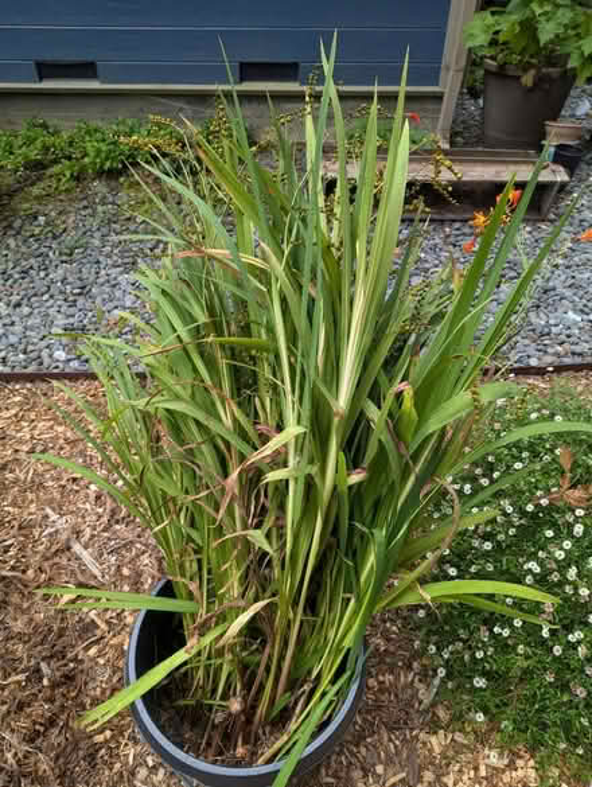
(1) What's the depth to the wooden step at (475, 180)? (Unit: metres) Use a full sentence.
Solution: In this image, the depth of the wooden step at (475, 180) is roughly 3.37m.
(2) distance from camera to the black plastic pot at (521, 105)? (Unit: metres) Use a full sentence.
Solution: From the lens, the black plastic pot at (521, 105) is about 3.64m away.
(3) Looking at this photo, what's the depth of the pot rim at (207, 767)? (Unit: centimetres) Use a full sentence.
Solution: From where the picture was taken, the pot rim at (207, 767) is about 185cm away.
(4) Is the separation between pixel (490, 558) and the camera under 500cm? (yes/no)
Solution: yes
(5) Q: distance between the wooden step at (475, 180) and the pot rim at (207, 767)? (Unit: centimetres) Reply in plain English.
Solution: Straight-line distance, the wooden step at (475, 180) to the pot rim at (207, 767): 220cm.
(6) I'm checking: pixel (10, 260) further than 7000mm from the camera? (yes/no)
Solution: no
